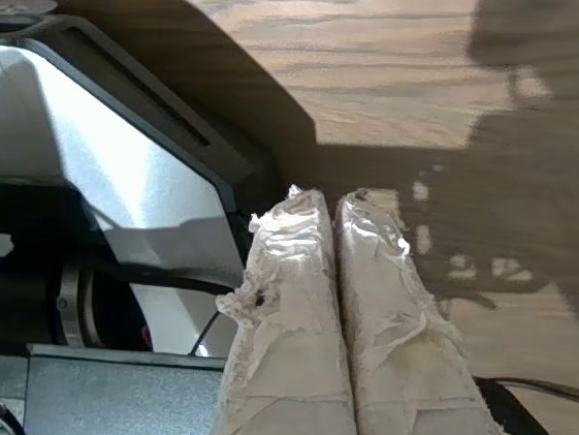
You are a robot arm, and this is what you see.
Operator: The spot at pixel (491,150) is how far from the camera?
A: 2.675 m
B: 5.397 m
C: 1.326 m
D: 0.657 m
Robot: D: 0.657 m
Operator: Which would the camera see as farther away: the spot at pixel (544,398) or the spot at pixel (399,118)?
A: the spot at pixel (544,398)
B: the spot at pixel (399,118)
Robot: A: the spot at pixel (544,398)
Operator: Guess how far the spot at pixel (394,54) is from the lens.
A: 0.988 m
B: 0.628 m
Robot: B: 0.628 m
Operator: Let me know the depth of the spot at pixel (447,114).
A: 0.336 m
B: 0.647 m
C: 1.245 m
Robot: B: 0.647 m
